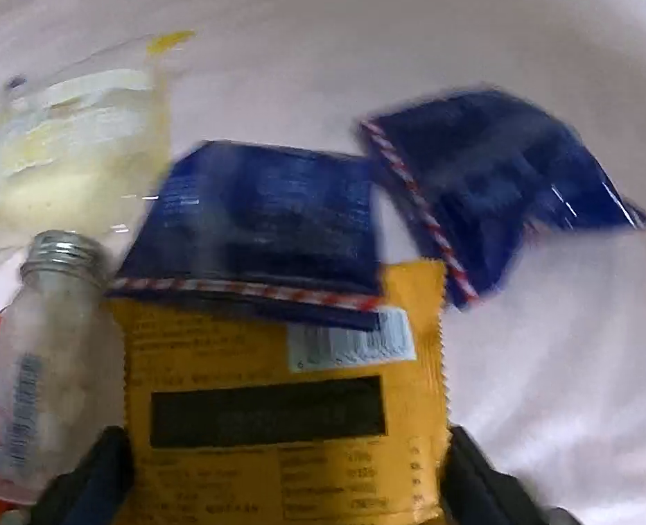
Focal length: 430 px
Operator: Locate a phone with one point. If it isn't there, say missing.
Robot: missing
